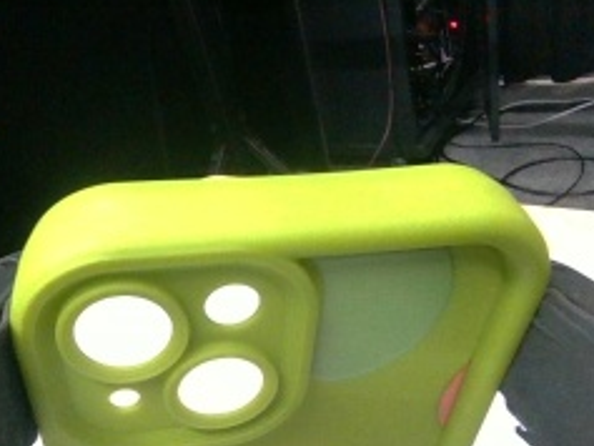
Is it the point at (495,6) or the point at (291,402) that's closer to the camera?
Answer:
the point at (291,402)
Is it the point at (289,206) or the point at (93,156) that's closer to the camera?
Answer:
the point at (289,206)
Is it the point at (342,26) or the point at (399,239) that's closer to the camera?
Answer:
the point at (399,239)
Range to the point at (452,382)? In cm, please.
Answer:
~8.8 cm
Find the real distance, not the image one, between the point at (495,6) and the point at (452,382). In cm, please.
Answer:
~154.7 cm
